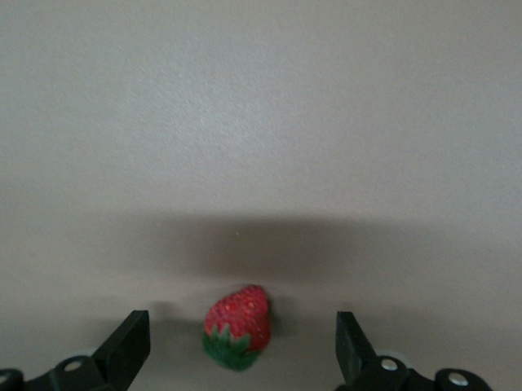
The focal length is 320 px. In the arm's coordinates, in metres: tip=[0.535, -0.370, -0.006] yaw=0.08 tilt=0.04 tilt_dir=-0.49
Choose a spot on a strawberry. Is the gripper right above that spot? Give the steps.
Strawberry: pixel (236, 336)
Spot straight below the gripper: (243, 318)
Offset right in the picture ≈ -0.002 m
Offset up in the picture ≈ 0.002 m
Picture right, in the arm's axes = (cos(yaw), sin(yaw)) = (cos(0.08), sin(0.08)) = (0.997, 0.080)
Picture up, in the arm's axes = (-sin(yaw), cos(yaw)) = (-0.080, 0.997)
Move = offset right × picture right + offset up × picture up = -0.002 × (0.997, 0.080) + 0.002 × (-0.080, 0.997) = (-0.002, 0.002) m
Target = tip + move = (0.535, -0.370) + (-0.002, 0.002) = (0.533, -0.368) m
Length of the move = √((-0.002)² + 0.002²) = 0.003 m
Lined up (within 0.02 m)? 0.003 < 0.02, so yes
